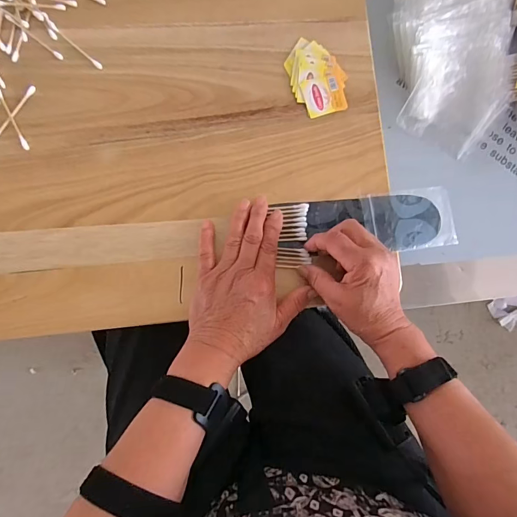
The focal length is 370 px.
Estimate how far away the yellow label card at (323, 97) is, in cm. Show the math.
Endpoints: (302, 97), (345, 86)
True size ≈ 4.9 cm
Apparent size = √((345 - 302)² + (97 - 86)²) = 44 px
Distance from the camera = focal length × true size / apparent size = 370 × 4.9 / 44 = 41.2 cm
